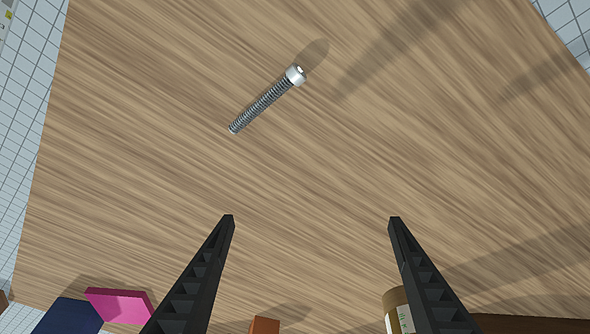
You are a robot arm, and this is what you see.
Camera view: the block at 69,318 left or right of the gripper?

left

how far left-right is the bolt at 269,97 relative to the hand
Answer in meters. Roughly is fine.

left by 0.02 m

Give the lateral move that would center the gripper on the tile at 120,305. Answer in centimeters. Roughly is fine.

left by 16 cm

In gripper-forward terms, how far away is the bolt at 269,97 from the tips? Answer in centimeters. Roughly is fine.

3 cm

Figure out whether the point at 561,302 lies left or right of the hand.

right

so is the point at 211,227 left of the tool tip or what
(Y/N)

Y

